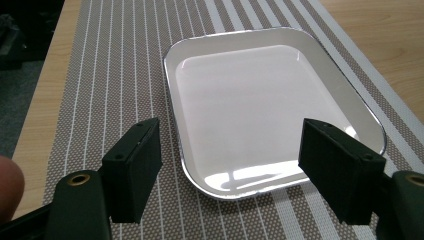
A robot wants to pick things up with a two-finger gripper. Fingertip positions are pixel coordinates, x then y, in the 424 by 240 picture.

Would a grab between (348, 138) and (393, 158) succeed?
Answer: Yes

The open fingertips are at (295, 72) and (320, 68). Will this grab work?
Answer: No

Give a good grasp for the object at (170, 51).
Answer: [[151, 90], [187, 88]]

